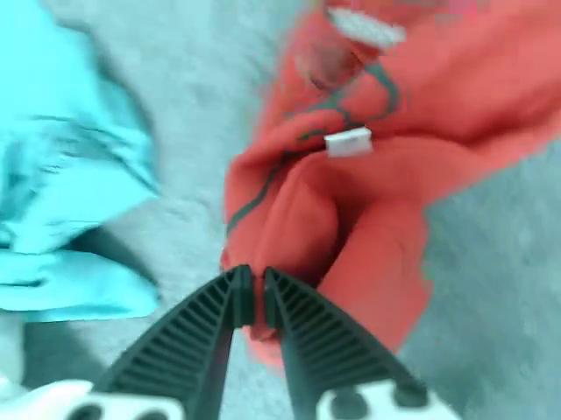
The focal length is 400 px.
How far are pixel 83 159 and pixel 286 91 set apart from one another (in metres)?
0.115

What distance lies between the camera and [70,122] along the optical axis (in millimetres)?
220

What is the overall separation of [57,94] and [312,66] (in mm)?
138

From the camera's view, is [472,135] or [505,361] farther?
[505,361]

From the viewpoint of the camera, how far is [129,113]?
21.9 cm

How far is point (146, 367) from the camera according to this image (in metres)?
0.088

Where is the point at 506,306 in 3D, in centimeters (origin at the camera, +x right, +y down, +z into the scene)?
(13.2, 5.6, 22.5)

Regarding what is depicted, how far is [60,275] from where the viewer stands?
0.763 ft

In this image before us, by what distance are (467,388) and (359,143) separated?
0.556 feet

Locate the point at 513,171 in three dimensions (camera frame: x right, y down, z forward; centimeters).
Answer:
(12.5, -1.9, 20.8)

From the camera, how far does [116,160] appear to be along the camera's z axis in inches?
8.82

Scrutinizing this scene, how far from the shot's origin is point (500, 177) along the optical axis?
0.209m

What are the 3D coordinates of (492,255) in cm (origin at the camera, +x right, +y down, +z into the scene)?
(12.0, 2.7, 21.9)

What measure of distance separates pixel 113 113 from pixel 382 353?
0.187m

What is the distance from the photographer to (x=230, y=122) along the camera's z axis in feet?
0.714

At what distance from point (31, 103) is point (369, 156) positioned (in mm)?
183

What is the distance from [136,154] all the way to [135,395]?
166 mm

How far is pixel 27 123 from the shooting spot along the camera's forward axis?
222 millimetres

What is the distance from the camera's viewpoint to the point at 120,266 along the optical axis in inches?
9.61
